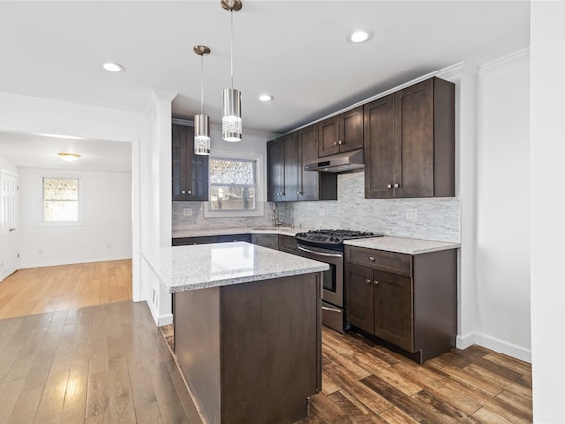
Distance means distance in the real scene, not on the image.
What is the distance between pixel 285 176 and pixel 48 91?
289 centimetres

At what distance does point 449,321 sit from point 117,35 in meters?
3.44

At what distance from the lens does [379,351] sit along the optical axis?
2667 millimetres

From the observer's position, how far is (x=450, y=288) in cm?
267

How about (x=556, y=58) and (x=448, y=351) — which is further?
(x=448, y=351)

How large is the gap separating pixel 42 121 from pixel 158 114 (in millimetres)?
1354

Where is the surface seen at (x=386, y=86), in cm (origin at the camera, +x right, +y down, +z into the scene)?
(105, -126, 309)

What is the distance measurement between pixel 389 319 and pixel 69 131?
13.0 feet

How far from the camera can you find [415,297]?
2422mm

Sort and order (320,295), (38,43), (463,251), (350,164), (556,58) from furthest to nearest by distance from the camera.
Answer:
(350,164)
(463,251)
(38,43)
(320,295)
(556,58)

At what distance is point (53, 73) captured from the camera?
2767 millimetres

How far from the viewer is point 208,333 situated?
1.73 metres

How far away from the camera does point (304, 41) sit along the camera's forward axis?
2253 millimetres

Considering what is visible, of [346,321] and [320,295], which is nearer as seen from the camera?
[320,295]

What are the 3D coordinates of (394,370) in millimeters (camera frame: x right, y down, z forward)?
(859, 1217, 2339)

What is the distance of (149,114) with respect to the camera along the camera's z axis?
149 inches

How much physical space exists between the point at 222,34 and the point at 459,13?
5.08 ft

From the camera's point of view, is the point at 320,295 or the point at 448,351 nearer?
the point at 320,295

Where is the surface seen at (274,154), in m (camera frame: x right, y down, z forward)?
(-0.12, -0.90, 4.78)

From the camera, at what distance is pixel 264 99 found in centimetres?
348

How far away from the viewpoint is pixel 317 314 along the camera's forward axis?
6.09ft

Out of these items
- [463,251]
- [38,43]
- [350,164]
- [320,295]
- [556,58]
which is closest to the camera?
[556,58]

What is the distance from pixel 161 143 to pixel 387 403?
306cm
